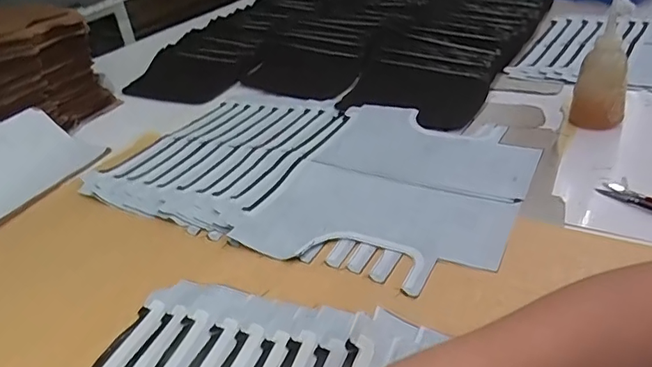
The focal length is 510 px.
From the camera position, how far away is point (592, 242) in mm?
501

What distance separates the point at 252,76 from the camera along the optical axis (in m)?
1.107

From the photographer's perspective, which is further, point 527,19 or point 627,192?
point 527,19

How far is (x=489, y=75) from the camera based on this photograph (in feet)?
2.676

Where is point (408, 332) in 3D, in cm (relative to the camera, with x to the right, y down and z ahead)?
(6.8, 12.2, 41.8)

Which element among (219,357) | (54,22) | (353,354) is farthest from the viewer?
(54,22)

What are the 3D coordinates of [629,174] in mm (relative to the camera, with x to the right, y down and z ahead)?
(355, -11, 592)

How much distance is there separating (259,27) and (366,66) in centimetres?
34.7

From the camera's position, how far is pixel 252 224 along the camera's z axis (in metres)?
0.589

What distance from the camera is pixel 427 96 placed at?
0.929 meters

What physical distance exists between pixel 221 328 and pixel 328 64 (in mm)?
652

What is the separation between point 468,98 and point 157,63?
0.660 metres

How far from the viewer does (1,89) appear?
81.1cm

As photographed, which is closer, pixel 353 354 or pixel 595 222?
pixel 353 354

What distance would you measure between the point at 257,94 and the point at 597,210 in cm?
61.1

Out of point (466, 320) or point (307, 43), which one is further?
point (307, 43)

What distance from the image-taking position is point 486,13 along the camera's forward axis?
104.7 cm

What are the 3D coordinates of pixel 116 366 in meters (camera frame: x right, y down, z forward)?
(-0.181, 0.158, 0.439)

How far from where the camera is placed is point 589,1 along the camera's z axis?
1143 millimetres

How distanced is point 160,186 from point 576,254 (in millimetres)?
520

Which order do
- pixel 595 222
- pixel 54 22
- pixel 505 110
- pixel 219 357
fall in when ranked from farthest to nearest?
pixel 54 22, pixel 505 110, pixel 595 222, pixel 219 357

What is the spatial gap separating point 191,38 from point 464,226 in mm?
834

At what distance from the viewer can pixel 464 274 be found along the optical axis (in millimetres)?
483
